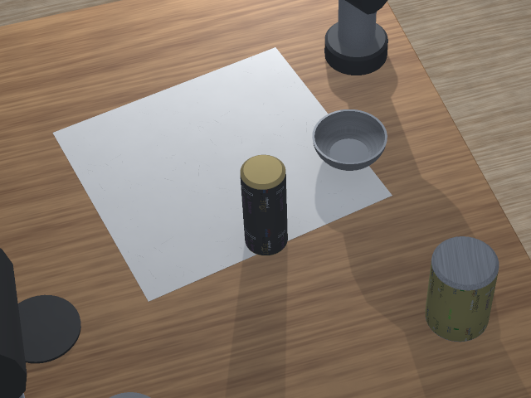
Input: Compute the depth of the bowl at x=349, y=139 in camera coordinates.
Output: About 159 centimeters
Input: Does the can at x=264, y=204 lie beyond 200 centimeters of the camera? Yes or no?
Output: No
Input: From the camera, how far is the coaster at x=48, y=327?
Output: About 141 centimeters
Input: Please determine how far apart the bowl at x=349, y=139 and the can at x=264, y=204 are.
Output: About 24 centimeters
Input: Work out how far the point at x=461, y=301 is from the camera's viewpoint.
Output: About 132 centimeters
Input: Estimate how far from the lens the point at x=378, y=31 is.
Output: About 168 centimeters
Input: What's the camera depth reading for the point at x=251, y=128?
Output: About 161 centimeters
